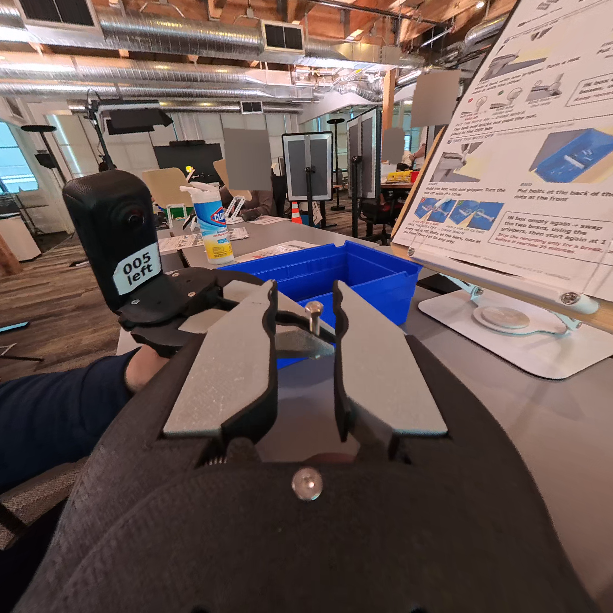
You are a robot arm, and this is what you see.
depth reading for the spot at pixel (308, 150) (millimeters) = 1294
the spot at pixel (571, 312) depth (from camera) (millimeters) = 250
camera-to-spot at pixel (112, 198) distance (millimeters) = 153
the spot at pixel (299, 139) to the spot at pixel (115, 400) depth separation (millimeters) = 1033
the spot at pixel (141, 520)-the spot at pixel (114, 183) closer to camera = spot at pixel (141, 520)
